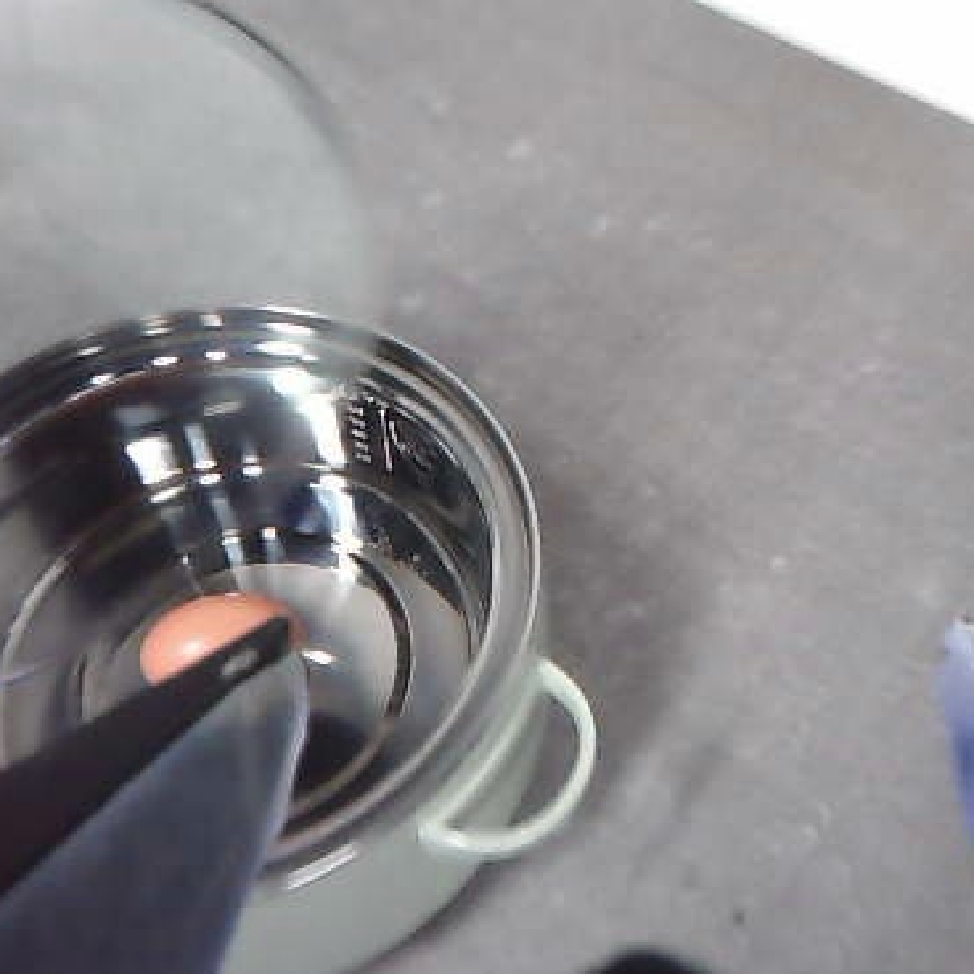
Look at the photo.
- The egg at (202, 625) - right of the hand or not?
1) Yes 2) No
- 2
- What is the remaining forward travel for the fingers to reach the egg at (202, 625)?
1) 33.0 centimeters 2) 61.6 centimeters
- 1
